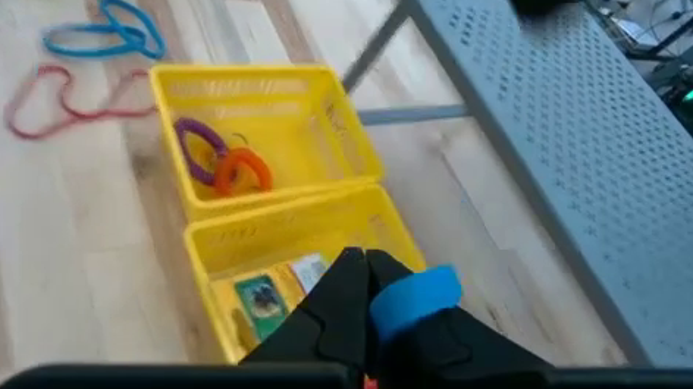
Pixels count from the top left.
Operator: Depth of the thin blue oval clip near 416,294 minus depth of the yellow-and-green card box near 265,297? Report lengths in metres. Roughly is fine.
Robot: Depth difference is -0.20 m.
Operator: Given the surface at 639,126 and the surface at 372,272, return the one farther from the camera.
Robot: The surface at 639,126, I'd say.
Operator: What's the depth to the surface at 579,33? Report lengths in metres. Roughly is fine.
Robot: That's 0.42 m.
